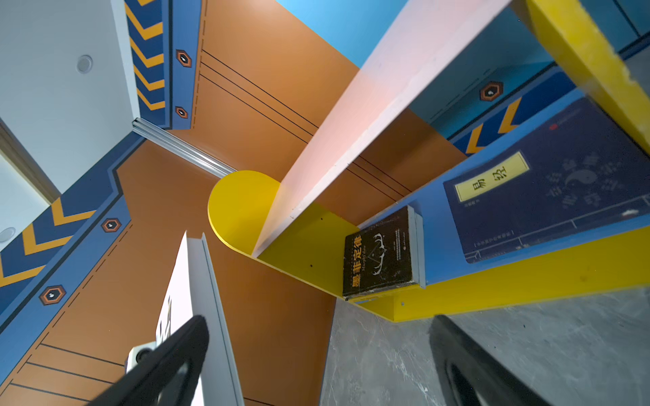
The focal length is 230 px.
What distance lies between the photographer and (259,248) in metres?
0.441

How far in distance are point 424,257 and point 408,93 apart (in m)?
0.329

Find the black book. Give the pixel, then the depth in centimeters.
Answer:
[380,253], 48.8 centimeters

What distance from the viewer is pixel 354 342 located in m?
0.692

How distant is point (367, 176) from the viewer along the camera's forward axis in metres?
0.797

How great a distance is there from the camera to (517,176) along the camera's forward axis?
12.10 inches

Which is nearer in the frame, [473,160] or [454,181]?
[454,181]

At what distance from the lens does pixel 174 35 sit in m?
0.591

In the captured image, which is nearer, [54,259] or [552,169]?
[552,169]

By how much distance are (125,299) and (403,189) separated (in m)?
0.912

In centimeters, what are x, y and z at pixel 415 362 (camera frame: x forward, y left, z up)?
(49.4, -21.4, -33.8)

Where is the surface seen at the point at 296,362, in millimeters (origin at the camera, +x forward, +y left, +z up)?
(769, 69, -526)

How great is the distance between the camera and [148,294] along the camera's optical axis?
0.677 m

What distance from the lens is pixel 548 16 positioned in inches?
5.24

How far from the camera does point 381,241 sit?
1.630 ft

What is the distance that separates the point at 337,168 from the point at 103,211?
0.823 m

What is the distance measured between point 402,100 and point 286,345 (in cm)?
82.8

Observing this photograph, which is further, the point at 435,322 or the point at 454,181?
the point at 454,181
